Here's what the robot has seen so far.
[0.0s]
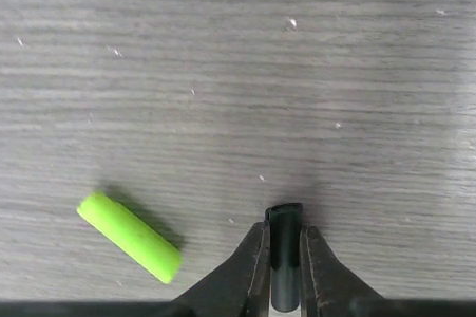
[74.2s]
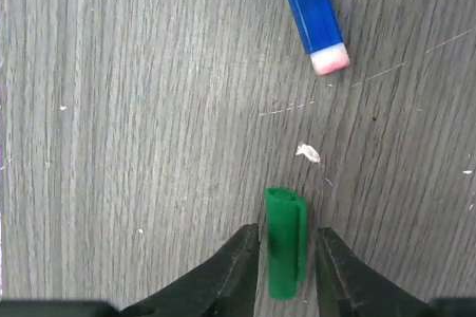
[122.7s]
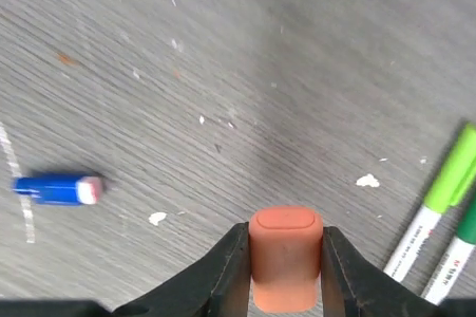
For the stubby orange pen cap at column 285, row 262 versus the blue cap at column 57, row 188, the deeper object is the blue cap.
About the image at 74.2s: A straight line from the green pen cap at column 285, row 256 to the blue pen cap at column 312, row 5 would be 0.085 metres long.
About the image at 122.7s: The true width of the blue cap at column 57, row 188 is 0.016 metres.
